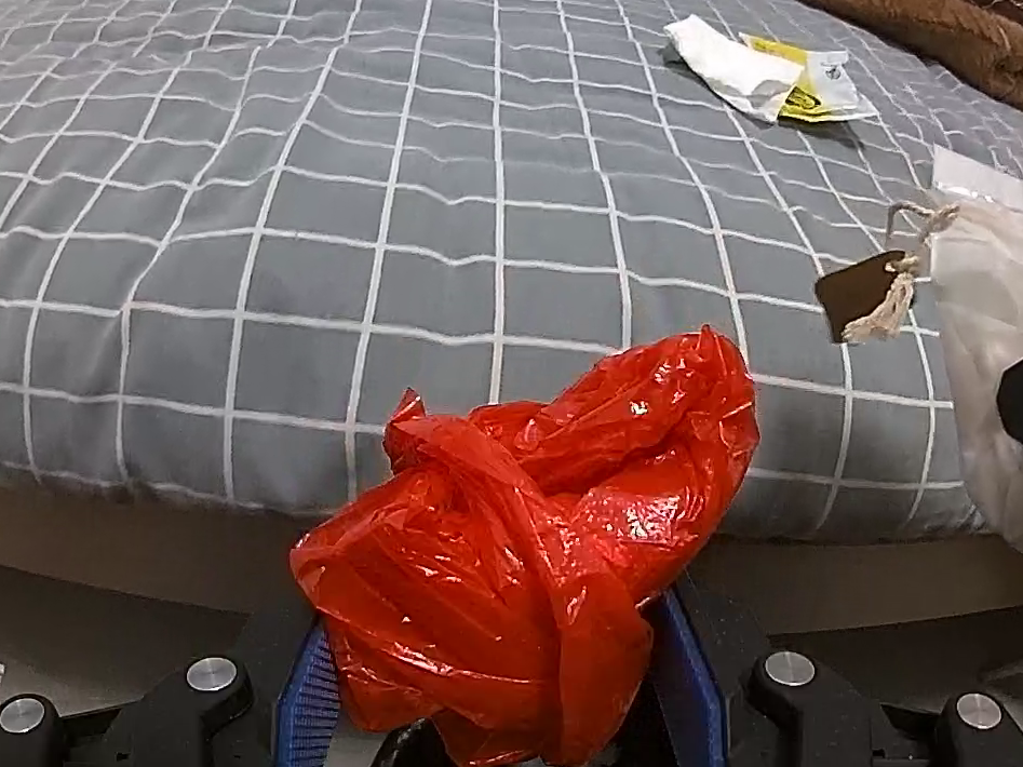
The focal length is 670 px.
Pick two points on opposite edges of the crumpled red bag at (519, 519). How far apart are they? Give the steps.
Actual size: about 4.8 cm
Opposite edges: (386, 454), (665, 591)
Apparent size = sqrt((665 - 386)^2 + (591 - 454)^2) = 311 px
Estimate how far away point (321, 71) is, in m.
0.335
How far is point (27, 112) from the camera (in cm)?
28.9
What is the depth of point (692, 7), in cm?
52.1
